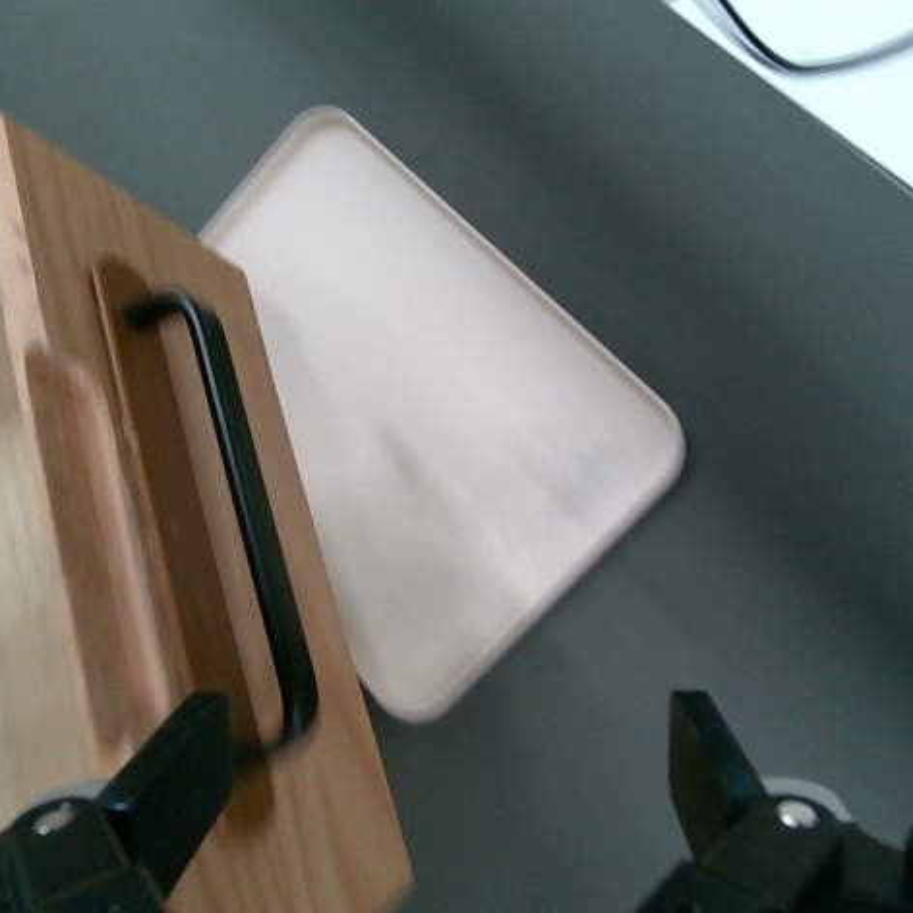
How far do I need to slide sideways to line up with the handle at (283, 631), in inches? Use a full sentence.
The lateral offset of the handle at (283, 631) from the gripper fingertips is 2.2 in left.

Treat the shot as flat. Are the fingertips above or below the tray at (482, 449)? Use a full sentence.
The fingertips appear below the tray at (482, 449) in the shot.

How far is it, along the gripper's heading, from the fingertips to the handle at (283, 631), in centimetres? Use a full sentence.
The forward offset of the handle at (283, 631) from the gripper's fingertips along the tool axis is 7.6 cm.

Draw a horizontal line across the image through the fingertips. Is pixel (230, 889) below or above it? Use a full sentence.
In the image, pixel (230, 889) is below the fingertips.

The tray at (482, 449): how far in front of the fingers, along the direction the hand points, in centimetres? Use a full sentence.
The forward offset of the tray at (482, 449) from the gripper's fingertips along the tool axis is 35.0 cm.

